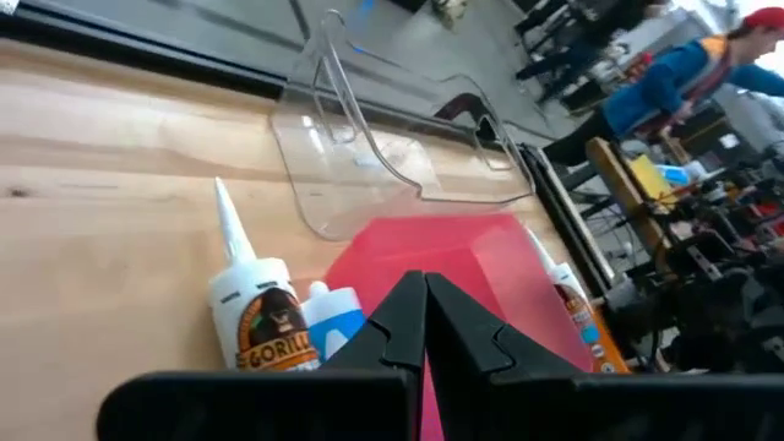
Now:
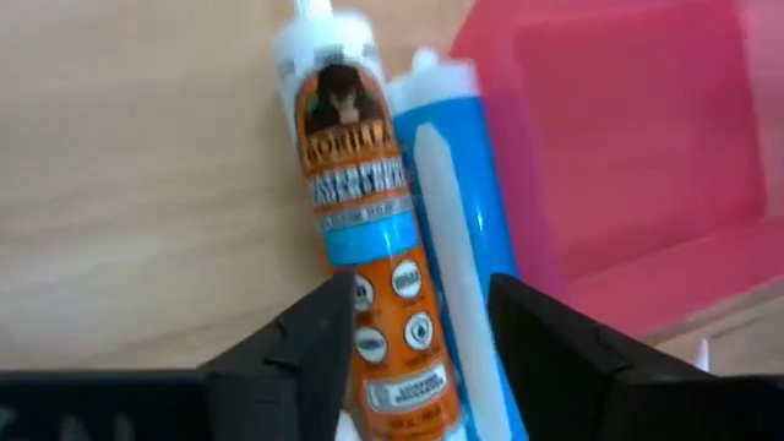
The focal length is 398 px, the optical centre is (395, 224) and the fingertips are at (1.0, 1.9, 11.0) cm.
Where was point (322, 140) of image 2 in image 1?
[266, 348]
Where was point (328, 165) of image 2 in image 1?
[270, 366]
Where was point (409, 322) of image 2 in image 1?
out of view
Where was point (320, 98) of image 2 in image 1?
[262, 316]
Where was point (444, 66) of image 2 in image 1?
[334, 291]
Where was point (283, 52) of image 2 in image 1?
[226, 285]
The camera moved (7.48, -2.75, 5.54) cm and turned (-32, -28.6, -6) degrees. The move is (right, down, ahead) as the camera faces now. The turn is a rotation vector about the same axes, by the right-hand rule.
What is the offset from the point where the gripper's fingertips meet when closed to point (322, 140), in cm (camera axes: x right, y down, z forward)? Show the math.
In image 1: (266, 348)
Lens distortion: small
Without the rotation = (266, 348) rotated by (32, 28.6, 6) degrees = (475, 112)
Shift in x = 475 − 322 = 153 px
Pixels from centre = 475 − 395 = 80 px
Depth = (focal length × move right − pixels from centre × move ahead) ÷ shift = (398 × 7.48 − 80 × 5.54) ÷ 153 = (2977.04 − 443.2) ÷ 153 = 2533.84 ÷ 153 = 16.6 cm
Right of the camera = (x − centre x) × depth ÷ focal length = (322 − 395) × 16.6 ÷ 398 = -3.0 cm
Down from the camera = (y − centre y) × depth ÷ focal length = (140 − 224) × 16.6 ÷ 398 = -3.5 cm
From the fingertips = (right, down, depth) − fingertips = (-3.0, -3.5, 16.6) − (1.0, 1.9, 11.0) = (-4.0, -5.4, 5.6) cm
Would the fingertips close on that exact spot? no
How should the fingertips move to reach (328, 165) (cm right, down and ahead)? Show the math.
In image 1: (270, 366)
Lens distortion: small
Without the rotation = (270, 366) rotated by (32, 28.6, 6) degrees = (478, 129)
Shift in x = 478 − 328 = 150 px
Pixels from centre = 478 − 395 = 83 px
Depth = (focal length × move right − pixels from centre × move ahead) ÷ shift = (398 × 7.48 − 83 × 5.54) ÷ 150 = (2977.04 − 459.82) ÷ 150 = 2517.22 ÷ 150 = 16.8 cm
Right of the camera = (x − centre x) × depth ÷ focal length = (328 − 395) × 16.8 ÷ 398 = -2.8 cm
Down from the camera = (y − centre y) × depth ÷ focal length = (165 − 224) × 16.8 ÷ 398 = -2.5 cm
From the fingertips = (right, down, depth) − fingertips = (-2.8, -2.5, 16.8) − (1.0, 1.9, 11.0) = (-3.8, -4.4, 5.8) cm
Would the fingertips close on that exact spot? no
